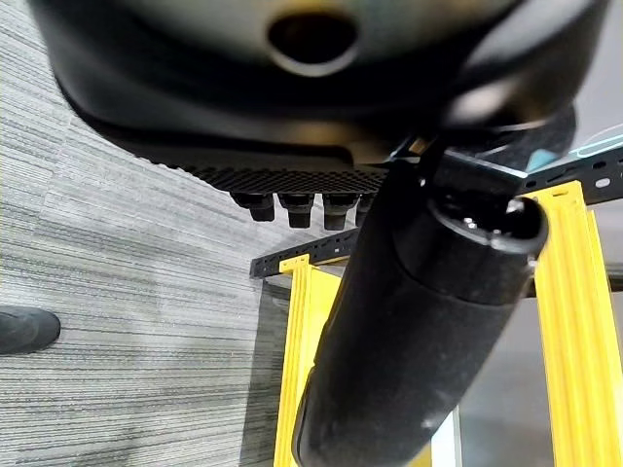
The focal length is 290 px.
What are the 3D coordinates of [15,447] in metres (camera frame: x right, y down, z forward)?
(-0.449, 0.293, 0.409)

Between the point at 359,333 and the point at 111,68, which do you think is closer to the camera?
the point at 111,68

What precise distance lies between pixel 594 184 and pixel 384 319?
327 millimetres

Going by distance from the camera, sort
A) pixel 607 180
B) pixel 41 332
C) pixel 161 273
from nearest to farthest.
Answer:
pixel 607 180 → pixel 41 332 → pixel 161 273

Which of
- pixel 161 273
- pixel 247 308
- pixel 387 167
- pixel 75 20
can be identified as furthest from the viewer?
pixel 247 308

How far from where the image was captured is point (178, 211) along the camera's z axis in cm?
59.3

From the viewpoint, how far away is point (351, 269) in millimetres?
73

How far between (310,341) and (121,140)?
52.0 centimetres

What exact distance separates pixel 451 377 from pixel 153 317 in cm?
60.0

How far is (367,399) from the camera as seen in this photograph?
0.076 meters

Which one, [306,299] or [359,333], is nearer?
[359,333]

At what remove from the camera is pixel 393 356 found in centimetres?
7.0

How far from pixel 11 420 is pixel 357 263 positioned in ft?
2.054

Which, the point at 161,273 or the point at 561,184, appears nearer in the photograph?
the point at 561,184

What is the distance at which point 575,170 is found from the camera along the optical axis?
290mm

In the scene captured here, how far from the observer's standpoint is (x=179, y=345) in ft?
1.871

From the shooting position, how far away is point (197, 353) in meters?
0.590

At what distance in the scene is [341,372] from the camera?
0.255ft

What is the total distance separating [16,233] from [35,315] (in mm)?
129

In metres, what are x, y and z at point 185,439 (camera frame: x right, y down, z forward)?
(-0.268, 0.373, 0.564)

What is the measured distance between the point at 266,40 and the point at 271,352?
72.5cm

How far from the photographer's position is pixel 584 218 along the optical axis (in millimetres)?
279

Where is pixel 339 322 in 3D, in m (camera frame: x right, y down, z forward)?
(0.004, 0.020, 0.076)
